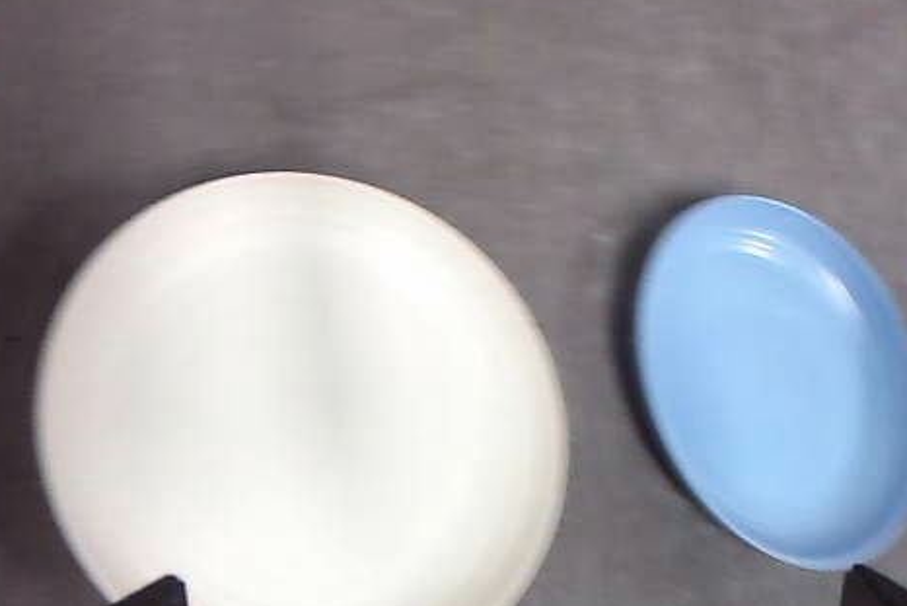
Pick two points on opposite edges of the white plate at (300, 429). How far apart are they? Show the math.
Real size ≈ 20.7 cm
Edges: (84, 267), (520, 594)
Size in the image = √((520 - 84)² + (594 - 267)²) = 545 px
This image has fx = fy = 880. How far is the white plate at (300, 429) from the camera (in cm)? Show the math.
Distance from the camera = focal length × real size / size in the image = 880 × 20.7 / 545 = 33.4 cm
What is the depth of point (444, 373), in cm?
39.3
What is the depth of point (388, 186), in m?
0.407
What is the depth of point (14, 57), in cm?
34.0
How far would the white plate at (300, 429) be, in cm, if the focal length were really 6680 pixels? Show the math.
Distance from the camera = focal length × real size / size in the image = 6680 × 20.7 / 545 = 253.7 cm
